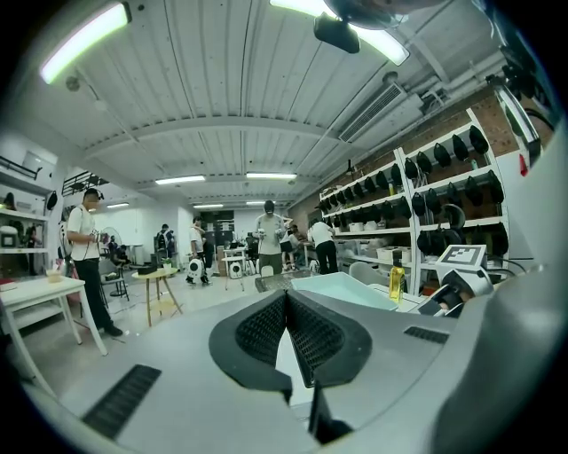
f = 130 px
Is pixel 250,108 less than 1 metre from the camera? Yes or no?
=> No
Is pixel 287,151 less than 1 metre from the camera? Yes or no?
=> No
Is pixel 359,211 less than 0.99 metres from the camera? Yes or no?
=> No
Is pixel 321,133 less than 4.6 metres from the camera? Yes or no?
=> Yes
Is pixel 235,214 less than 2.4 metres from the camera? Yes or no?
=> No
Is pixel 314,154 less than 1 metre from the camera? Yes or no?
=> No
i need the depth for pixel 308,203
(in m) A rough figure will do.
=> 4.9
